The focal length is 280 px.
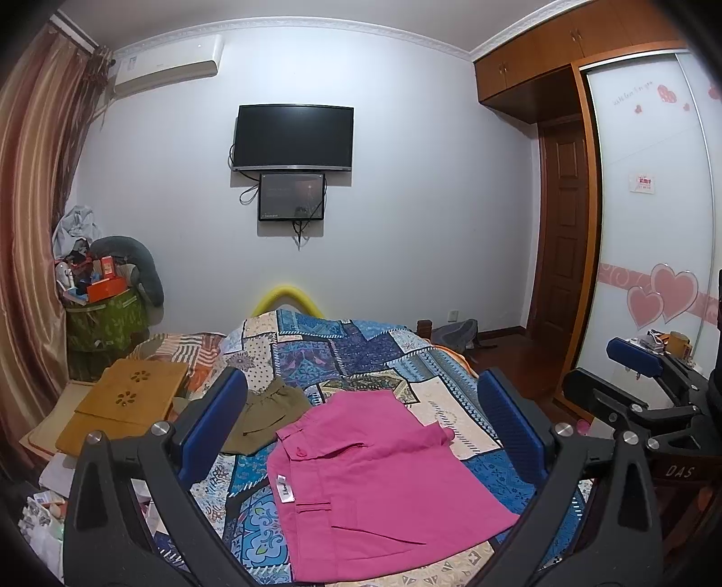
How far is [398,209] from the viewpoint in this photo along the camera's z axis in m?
1.810

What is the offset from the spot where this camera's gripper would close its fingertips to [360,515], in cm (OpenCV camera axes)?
(-0.2, 25.1, 13.7)

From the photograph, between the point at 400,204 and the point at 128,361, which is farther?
the point at 400,204

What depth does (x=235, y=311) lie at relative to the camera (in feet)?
5.474

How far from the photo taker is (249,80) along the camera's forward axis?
4.318 feet

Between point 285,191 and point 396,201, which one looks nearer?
point 285,191

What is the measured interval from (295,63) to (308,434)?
2038 millimetres

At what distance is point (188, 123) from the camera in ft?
4.222

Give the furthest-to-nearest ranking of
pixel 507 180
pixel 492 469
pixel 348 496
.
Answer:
1. pixel 507 180
2. pixel 492 469
3. pixel 348 496

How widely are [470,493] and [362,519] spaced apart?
182 mm

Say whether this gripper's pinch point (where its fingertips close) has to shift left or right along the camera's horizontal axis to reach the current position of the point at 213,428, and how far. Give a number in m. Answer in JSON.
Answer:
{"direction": "left", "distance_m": 0.053}

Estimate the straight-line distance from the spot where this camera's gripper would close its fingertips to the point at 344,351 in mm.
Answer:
808

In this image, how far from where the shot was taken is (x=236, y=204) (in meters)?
1.525

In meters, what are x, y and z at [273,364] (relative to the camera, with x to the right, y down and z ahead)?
(-0.282, 0.234, 0.831)

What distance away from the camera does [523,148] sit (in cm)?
198.0

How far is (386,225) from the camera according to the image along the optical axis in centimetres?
181.5

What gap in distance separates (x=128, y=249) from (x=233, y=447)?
1459 millimetres

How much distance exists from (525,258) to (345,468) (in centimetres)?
250.5

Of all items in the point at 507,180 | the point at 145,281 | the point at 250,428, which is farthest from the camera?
the point at 507,180

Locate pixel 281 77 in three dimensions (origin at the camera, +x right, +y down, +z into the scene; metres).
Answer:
(-0.529, -1.401, 1.368)

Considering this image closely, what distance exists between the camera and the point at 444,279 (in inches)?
80.58

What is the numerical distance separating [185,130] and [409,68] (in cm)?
163.5

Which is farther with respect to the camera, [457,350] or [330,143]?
[457,350]

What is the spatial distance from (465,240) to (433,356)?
1447 mm

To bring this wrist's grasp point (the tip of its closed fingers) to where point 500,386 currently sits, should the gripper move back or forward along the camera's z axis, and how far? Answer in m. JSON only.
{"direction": "back", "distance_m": 0.035}

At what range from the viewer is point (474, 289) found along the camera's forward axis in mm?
2153

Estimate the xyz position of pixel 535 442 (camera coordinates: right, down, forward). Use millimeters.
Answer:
(55, 48, 65)
